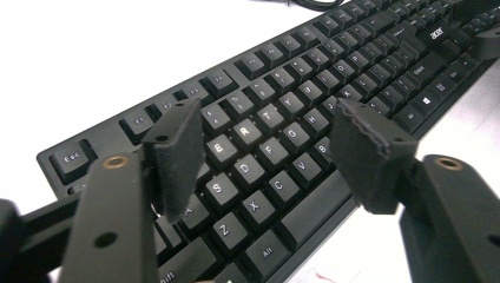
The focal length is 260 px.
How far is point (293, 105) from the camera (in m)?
0.167
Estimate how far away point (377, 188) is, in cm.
7.9
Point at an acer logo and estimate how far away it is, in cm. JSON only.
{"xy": [434, 34], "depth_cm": 23.7}
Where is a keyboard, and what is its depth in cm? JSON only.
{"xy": [377, 53], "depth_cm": 20.4}
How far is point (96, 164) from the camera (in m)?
0.075
